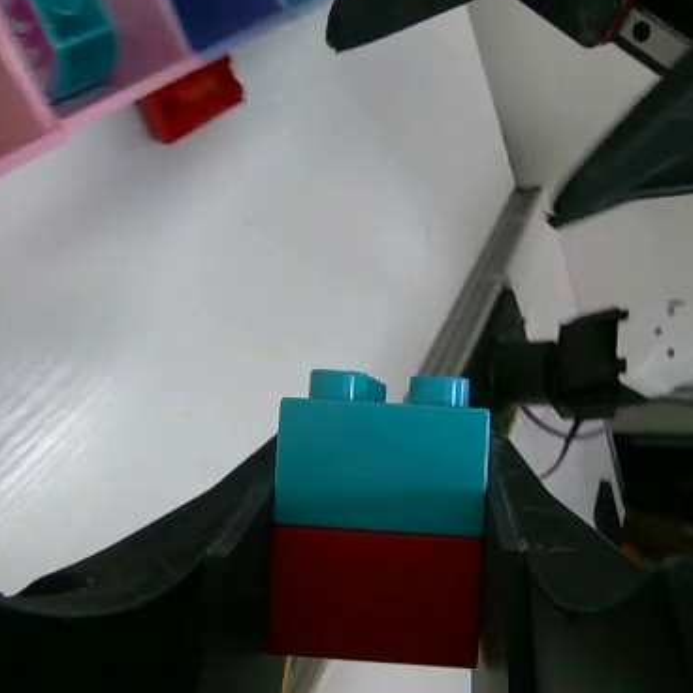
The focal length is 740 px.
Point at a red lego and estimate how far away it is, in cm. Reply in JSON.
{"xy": [354, 596], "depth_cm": 10.9}
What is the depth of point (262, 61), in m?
0.43
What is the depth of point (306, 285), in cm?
46.4
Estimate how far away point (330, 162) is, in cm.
49.2
